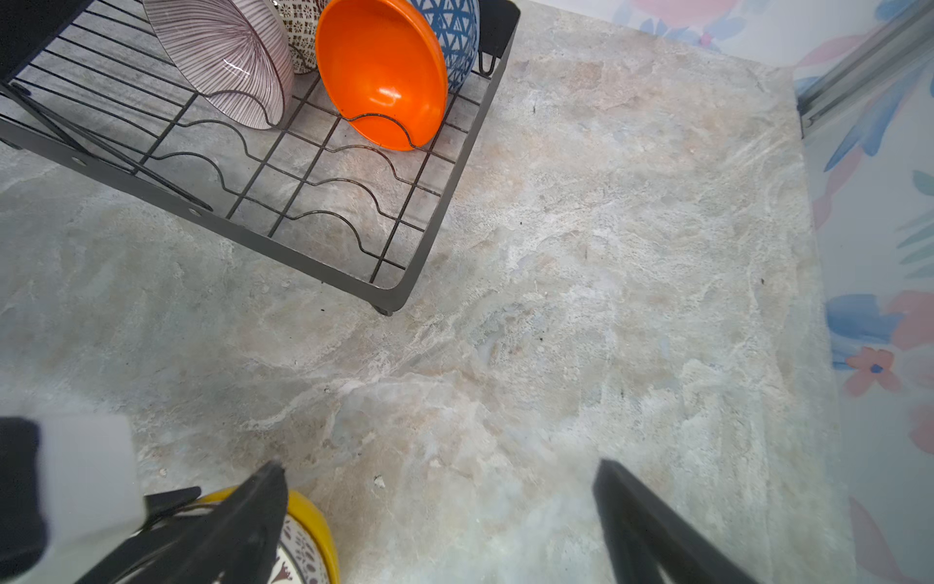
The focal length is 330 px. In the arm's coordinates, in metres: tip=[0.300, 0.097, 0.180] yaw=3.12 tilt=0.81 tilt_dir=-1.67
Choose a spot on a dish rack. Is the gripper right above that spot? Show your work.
Dish rack: at (338, 205)
Spot straight below the gripper: (420, 439)
Offset right in the picture ≈ -0.078 m
Offset up in the picture ≈ 0.185 m
Picture right, in the arm's axes = (cos(yaw), sin(yaw)) = (cos(3.12), sin(3.12)) = (-1.000, 0.022)
Picture up, in the arm's axes = (-sin(yaw), cos(yaw)) = (-0.022, -1.000)
Move = offset right · picture right + offset up · picture up = -0.078 · (-1.000, 0.022) + 0.185 · (-0.022, -1.000) = (0.074, -0.187) m
Target = tip + move = (0.300, 0.097) + (0.074, -0.187) = (0.374, -0.090) m
Length of the move = √(0.074² + (-0.187)²) = 0.201 m
Lined up (within 0.02 m)? 0.201 ≥ 0.02, so no
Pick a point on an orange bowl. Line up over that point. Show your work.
Orange bowl: at (381, 59)
Spot straight below the gripper: (420, 439)
Offset right in the picture ≈ -0.040 m
Offset up in the picture ≈ 0.277 m
Picture right, in the arm's axes = (cos(yaw), sin(yaw)) = (cos(3.12), sin(3.12)) = (-1.000, 0.022)
Picture up, in the arm's axes = (-sin(yaw), cos(yaw)) = (-0.022, -1.000)
Move = offset right · picture right + offset up · picture up = -0.040 · (-1.000, 0.022) + 0.277 · (-0.022, -1.000) = (0.034, -0.278) m
Target = tip + move = (0.300, 0.097) + (0.034, -0.278) = (0.334, -0.181) m
Length of the move = √(0.034² + (-0.278)²) = 0.280 m
Already lined up (within 0.02 m)? 0.280 ≥ 0.02, so no
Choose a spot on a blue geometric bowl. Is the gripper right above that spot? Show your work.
Blue geometric bowl: at (458, 33)
Spot straight below the gripper: (420, 439)
Offset right in the picture ≈ 0.023 m
Offset up in the picture ≈ 0.288 m
Picture right, in the arm's axes = (cos(yaw), sin(yaw)) = (cos(3.12), sin(3.12)) = (-1.000, 0.022)
Picture up, in the arm's axes = (-sin(yaw), cos(yaw)) = (-0.022, -1.000)
Move = offset right · picture right + offset up · picture up = 0.023 · (-1.000, 0.022) + 0.288 · (-0.022, -1.000) = (-0.029, -0.287) m
Target = tip + move = (0.300, 0.097) + (-0.029, -0.287) = (0.271, -0.190) m
Length of the move = √((-0.029)² + (-0.287)²) = 0.288 m
Lined up (within 0.02 m)? 0.288 ≥ 0.02, so no
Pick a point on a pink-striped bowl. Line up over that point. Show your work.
Pink-striped bowl: at (225, 41)
Spot straight below the gripper: (420, 439)
Offset right in the picture ≈ -0.180 m
Offset up in the picture ≈ 0.311 m
Picture right, in the arm's axes = (cos(yaw), sin(yaw)) = (cos(3.12), sin(3.12)) = (-1.000, 0.022)
Picture up, in the arm's axes = (-sin(yaw), cos(yaw)) = (-0.022, -1.000)
Move = offset right · picture right + offset up · picture up = -0.180 · (-1.000, 0.022) + 0.311 · (-0.022, -1.000) = (0.173, -0.315) m
Target = tip + move = (0.300, 0.097) + (0.173, -0.315) = (0.473, -0.218) m
Length of the move = √(0.173² + (-0.315)²) = 0.359 m
Already lined up (within 0.02 m)? 0.359 ≥ 0.02, so no
